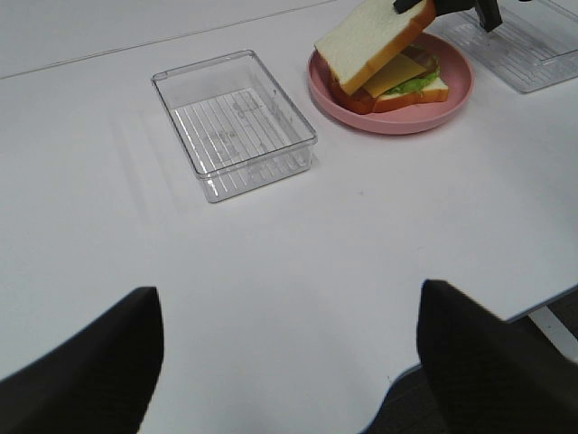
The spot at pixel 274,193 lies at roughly 48 cm from the camera.
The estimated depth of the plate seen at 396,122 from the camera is 51 cm.
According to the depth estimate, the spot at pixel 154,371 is 11 cm from the camera.
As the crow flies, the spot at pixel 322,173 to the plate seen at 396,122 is 11 cm.
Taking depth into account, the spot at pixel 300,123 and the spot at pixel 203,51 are 26 cm apart.
